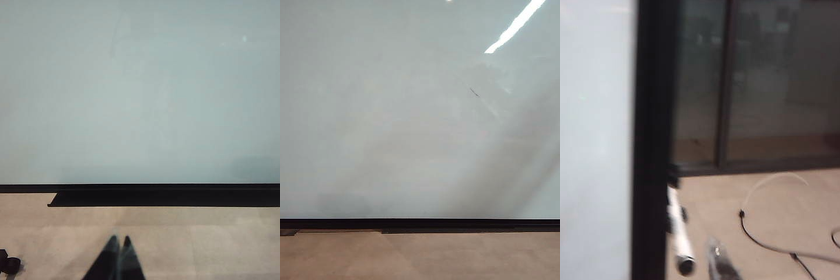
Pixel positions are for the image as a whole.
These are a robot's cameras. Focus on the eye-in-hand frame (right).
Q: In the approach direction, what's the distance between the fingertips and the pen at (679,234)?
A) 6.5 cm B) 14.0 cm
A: B)
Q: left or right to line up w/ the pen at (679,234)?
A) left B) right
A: B)
